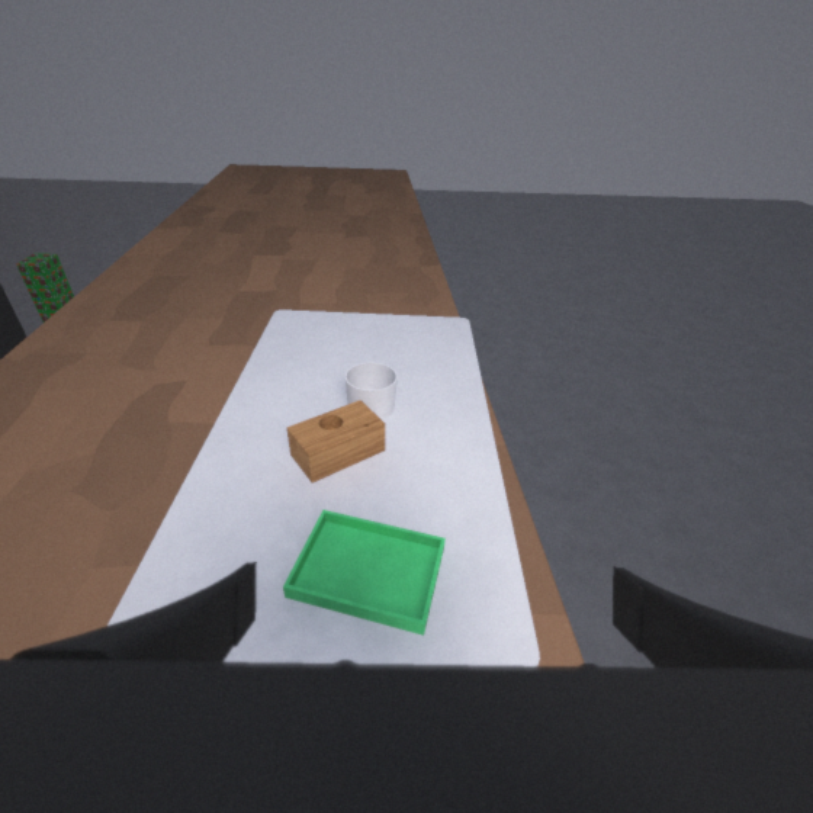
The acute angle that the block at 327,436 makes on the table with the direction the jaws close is 36 deg.
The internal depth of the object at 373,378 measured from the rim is 4 cm.
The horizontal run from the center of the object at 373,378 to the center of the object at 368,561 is 24 cm.
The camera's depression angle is 37 deg.
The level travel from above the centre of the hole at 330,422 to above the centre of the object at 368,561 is 16 cm.
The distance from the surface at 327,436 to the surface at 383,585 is 17 cm.
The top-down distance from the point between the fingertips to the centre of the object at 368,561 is 17 cm.
